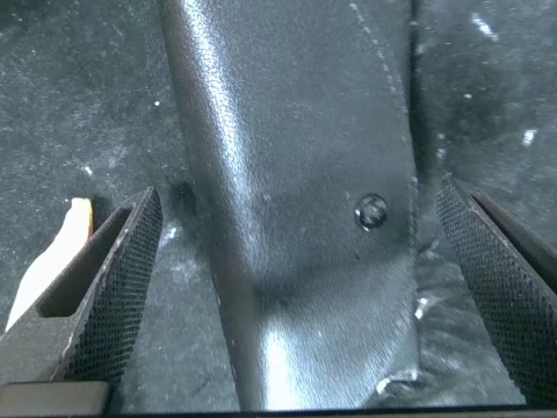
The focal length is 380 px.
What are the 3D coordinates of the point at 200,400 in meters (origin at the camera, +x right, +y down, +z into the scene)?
(-0.034, 0.083, 0.161)

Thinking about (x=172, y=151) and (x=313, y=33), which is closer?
(x=313, y=33)

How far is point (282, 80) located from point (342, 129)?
0.020 metres

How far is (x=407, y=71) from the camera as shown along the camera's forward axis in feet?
0.389

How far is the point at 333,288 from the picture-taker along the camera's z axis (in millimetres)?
110

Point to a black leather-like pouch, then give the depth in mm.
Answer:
(299, 139), 98 mm

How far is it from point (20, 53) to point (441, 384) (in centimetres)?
20.3

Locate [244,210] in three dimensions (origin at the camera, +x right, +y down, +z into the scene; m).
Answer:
(-0.009, 0.000, 0.101)

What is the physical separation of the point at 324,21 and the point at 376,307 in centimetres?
8.2

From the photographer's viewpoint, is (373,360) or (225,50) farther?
(373,360)

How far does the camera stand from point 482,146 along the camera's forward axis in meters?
0.132

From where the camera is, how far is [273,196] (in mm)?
100

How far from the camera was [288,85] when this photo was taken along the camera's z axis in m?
0.094

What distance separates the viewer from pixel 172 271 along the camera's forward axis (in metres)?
0.143

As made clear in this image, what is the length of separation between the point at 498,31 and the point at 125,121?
0.413 feet

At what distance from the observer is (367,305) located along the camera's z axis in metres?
0.114

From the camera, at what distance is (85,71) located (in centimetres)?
12.1

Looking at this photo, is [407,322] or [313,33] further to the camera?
[407,322]
